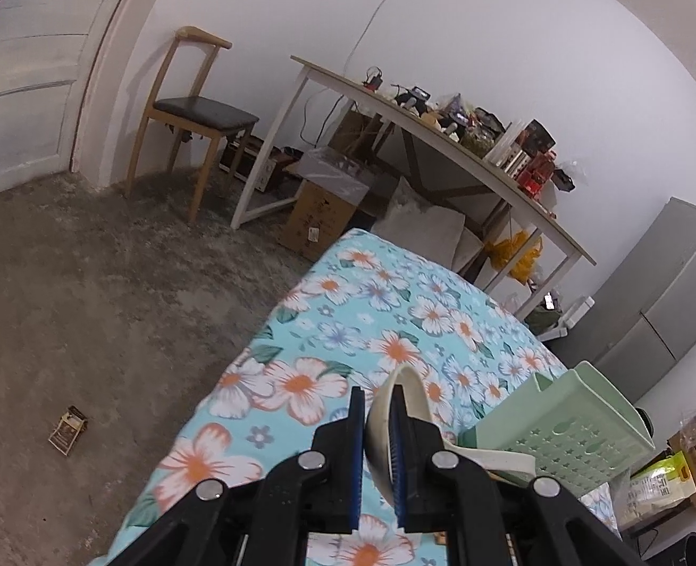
deeper object, the point at <580, 291> vs the point at <212, 113>: the point at <580, 291>
distant one of the point at <572, 190>, the point at <165, 161>: the point at <572, 190>
the point at <193, 510> observed depth: 0.05 m
the point at <142, 387> depth: 0.63 m
